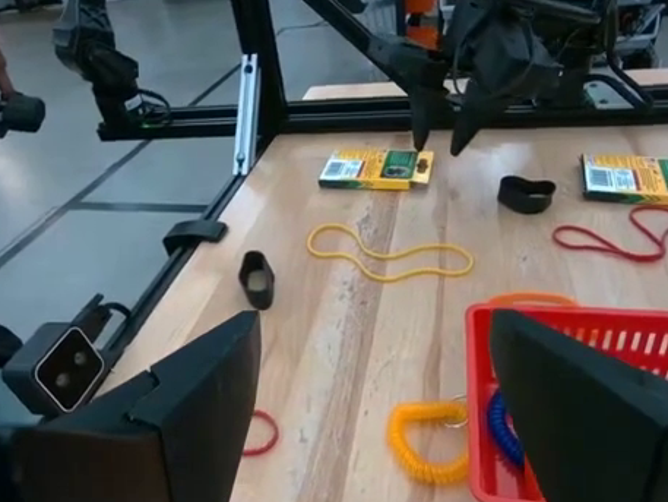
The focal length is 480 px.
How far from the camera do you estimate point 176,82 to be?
126.93 inches

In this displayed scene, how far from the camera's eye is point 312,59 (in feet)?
11.509

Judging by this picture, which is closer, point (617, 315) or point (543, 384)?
point (543, 384)

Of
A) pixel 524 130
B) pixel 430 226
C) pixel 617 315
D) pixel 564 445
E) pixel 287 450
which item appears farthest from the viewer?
pixel 524 130

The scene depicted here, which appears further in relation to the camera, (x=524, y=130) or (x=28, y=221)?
(x=28, y=221)

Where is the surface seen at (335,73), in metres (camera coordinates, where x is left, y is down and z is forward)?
(-0.008, -1.194, 3.182)

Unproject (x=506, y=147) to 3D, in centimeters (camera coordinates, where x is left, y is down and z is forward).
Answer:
(-19.6, -11.8, 53.9)

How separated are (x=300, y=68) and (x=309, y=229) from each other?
3181 millimetres

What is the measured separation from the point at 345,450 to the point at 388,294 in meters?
0.132

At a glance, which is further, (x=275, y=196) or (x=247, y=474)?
(x=275, y=196)

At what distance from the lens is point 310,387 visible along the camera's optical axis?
0.312 m

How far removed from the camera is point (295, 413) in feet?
0.974

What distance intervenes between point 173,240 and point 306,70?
3.117 meters

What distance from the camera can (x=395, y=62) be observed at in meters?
0.393

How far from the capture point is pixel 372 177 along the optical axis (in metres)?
0.500

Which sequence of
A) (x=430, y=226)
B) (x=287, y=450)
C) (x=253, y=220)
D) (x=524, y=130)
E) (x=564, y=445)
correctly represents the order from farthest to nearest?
(x=524, y=130) → (x=253, y=220) → (x=430, y=226) → (x=287, y=450) → (x=564, y=445)

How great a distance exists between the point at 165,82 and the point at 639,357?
11.438ft

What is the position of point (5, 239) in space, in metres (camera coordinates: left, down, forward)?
(1.530, -0.054, 2.161)

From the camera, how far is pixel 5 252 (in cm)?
206.3

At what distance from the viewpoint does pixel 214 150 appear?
8.839 feet

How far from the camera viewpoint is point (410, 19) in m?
2.484

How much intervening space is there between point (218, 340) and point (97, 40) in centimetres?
68.5

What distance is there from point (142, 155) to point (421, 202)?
260.7 centimetres
